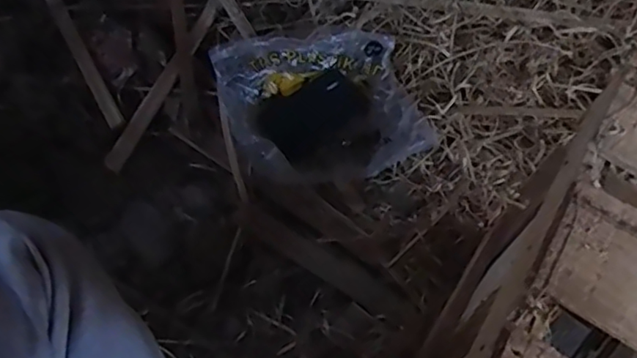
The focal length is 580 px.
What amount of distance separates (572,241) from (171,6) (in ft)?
2.376

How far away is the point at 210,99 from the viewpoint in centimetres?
84.3

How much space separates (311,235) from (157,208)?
0.207m

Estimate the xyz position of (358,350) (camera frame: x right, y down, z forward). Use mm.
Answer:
(46, 198, 663)

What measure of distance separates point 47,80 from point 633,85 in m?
0.749

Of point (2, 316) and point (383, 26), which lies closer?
point (2, 316)

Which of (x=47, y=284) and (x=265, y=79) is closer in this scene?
(x=47, y=284)

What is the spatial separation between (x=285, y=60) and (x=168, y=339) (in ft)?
1.335

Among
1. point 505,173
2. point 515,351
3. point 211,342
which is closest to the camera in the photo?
point 515,351

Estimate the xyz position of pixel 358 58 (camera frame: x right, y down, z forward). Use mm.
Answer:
(60, -182, 866)

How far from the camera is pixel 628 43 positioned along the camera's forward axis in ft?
2.614

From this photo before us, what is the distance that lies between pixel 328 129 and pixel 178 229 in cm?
24.8

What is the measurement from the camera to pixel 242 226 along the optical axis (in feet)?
2.477

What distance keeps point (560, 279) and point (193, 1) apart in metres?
0.730

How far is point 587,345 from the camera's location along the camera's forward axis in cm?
56.0

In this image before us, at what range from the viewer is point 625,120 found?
16.31 inches

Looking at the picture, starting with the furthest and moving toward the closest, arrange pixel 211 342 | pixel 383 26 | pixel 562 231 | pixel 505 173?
pixel 383 26, pixel 505 173, pixel 211 342, pixel 562 231

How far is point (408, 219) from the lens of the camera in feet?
2.466

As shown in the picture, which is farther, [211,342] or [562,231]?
[211,342]

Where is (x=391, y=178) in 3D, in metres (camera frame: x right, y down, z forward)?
(0.100, -0.001, 0.785)

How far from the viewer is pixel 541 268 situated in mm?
352

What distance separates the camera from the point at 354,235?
751 mm

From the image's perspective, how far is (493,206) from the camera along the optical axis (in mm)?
757
